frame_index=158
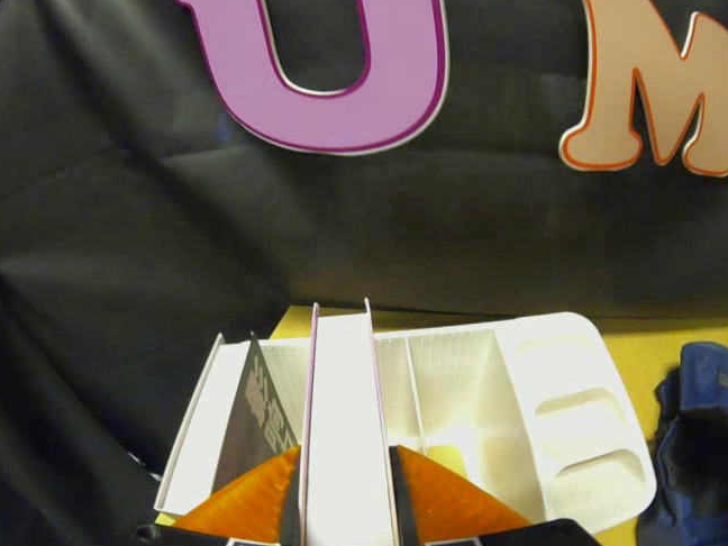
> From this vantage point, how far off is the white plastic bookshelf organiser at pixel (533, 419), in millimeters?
224 mm
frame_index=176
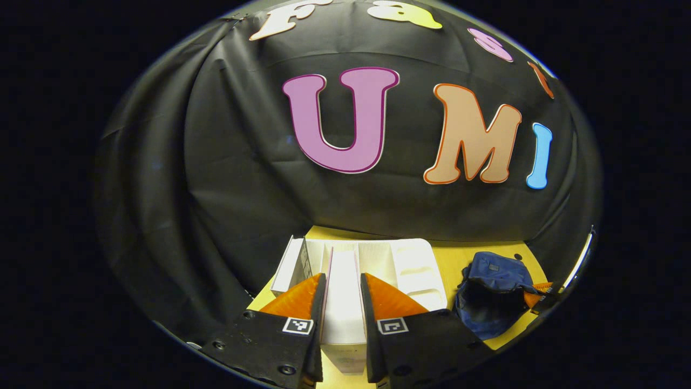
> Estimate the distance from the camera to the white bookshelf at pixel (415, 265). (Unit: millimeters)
329 mm
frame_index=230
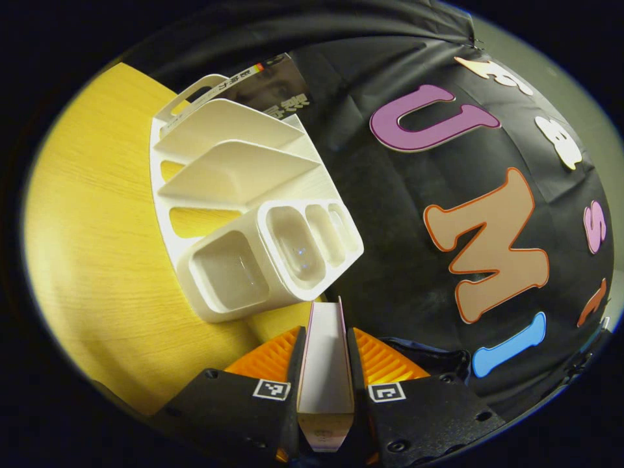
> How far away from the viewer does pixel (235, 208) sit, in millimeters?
337 mm
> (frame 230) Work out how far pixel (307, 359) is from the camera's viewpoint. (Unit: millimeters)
100 mm
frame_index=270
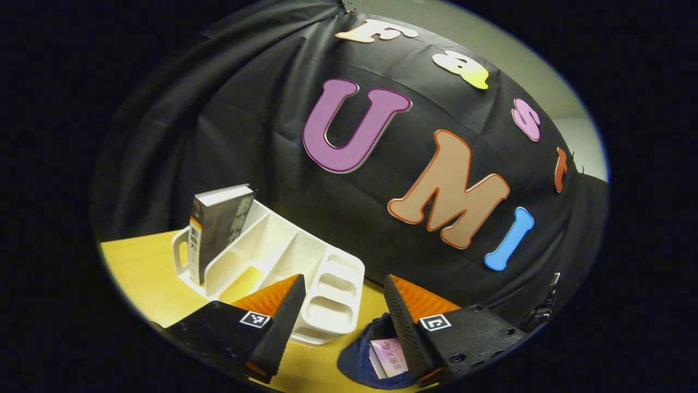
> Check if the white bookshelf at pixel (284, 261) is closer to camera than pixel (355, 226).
yep
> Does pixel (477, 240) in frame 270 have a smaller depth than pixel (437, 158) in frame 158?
nope
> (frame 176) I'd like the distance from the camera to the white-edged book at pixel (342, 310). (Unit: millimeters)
91 mm
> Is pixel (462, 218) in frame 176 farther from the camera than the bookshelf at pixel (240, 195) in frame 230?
yep
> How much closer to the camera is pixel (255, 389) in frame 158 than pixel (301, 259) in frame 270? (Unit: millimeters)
161 mm
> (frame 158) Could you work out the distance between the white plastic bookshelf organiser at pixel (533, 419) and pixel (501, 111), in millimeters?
299 mm
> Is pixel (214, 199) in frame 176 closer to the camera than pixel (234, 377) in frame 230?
nope
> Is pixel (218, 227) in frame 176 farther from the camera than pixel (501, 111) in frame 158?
yep
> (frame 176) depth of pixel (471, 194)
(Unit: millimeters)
428 mm
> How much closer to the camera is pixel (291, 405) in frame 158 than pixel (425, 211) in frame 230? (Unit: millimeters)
96 mm
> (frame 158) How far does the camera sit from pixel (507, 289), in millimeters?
451 mm
